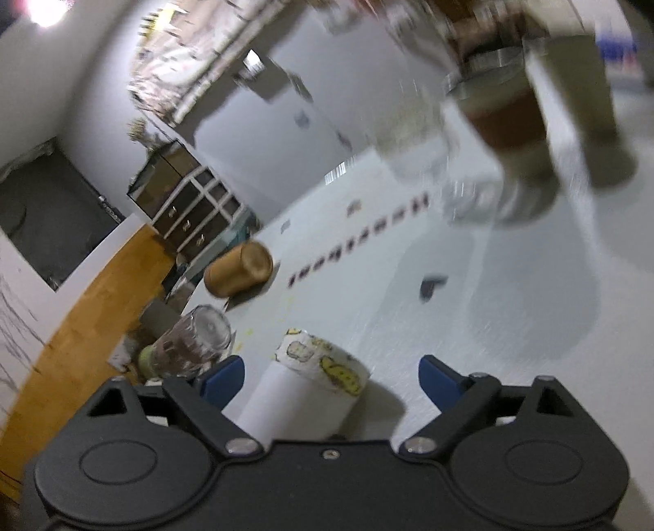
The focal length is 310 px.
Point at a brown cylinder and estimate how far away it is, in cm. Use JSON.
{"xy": [246, 266], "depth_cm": 45.4}
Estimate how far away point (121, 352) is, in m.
1.056
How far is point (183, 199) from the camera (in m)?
1.134
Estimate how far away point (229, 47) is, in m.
0.874
